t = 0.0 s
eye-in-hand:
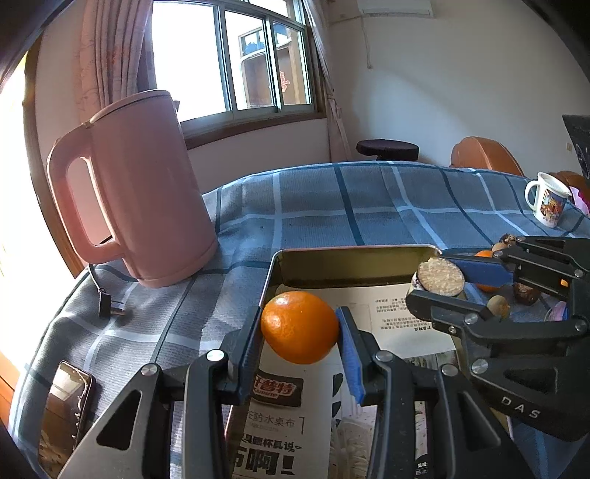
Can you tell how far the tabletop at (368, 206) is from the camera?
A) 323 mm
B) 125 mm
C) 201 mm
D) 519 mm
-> A) 323 mm
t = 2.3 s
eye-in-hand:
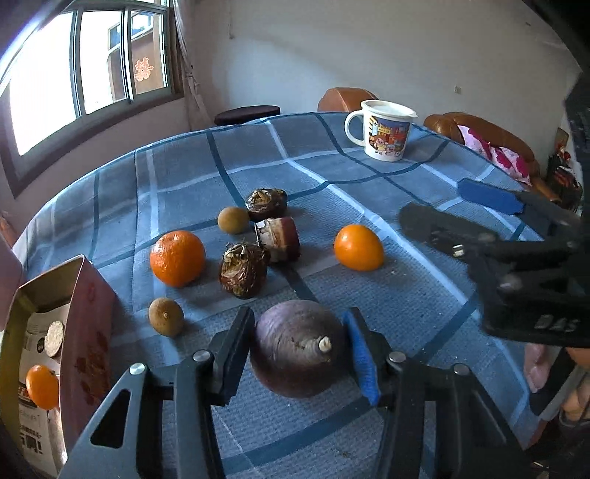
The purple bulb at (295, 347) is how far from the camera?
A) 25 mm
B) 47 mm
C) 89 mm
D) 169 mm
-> C) 89 mm
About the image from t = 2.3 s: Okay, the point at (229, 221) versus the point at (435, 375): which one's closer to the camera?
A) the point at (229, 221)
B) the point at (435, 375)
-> B) the point at (435, 375)
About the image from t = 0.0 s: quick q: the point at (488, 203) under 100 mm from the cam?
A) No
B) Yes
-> A) No
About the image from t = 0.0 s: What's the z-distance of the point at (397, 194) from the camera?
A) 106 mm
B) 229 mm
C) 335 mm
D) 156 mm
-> C) 335 mm
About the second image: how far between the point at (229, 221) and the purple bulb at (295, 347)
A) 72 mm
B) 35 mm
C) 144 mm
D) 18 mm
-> C) 144 mm
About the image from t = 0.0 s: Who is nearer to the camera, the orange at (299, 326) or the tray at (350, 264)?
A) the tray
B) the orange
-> B) the orange
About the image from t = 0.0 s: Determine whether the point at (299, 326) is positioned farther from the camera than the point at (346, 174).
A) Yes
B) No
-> B) No
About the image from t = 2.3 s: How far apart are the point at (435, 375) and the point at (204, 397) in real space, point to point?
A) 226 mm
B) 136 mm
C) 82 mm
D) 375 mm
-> C) 82 mm
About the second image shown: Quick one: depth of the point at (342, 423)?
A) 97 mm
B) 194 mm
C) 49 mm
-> A) 97 mm
